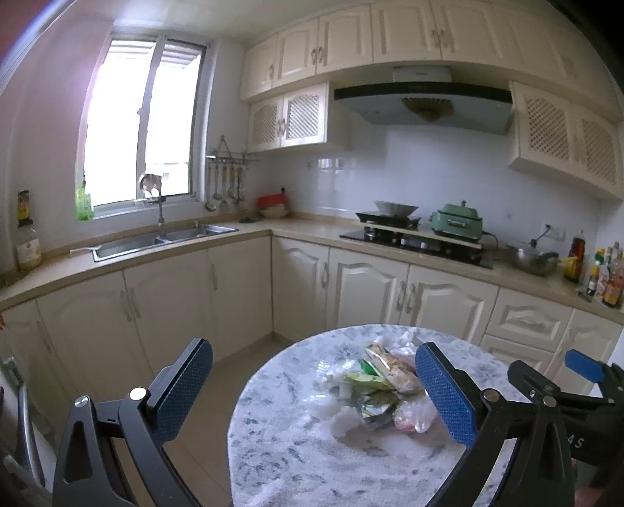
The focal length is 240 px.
Between point 349,325 and point 183,444, the one more in the foreground is point 183,444.
The estimated depth of point 407,361 from the camera is 40.1 centimetres.
The distance between the lens and point 393,72 is 89.1 centimetres.
Point 276,176 sits 190.6 centimetres from the camera.
